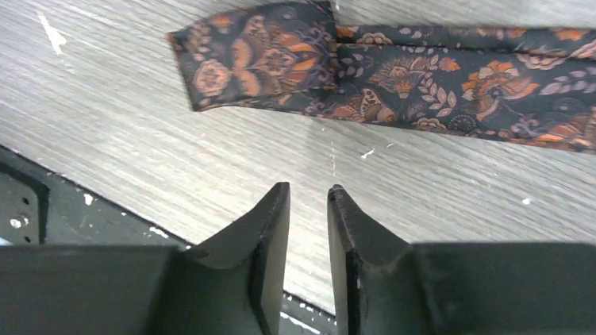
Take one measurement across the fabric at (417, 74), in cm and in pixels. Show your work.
Real span ≈ 4.4 cm
Edge pixels: (413, 129), (422, 25)
Span in the image = sqrt((422 - 413)^2 + (129 - 25)^2) = 104 px
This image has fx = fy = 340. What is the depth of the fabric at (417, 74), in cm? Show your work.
Depth = focal length * real span / span in the image = 340 * 4.4 / 104 = 14.4 cm
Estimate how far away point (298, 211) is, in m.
0.200
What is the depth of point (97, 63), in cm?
19.6
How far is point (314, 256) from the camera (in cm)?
21.0
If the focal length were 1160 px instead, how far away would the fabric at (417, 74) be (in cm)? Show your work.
Depth = focal length * real span / span in the image = 1160 * 4.4 / 104 = 49.1 cm
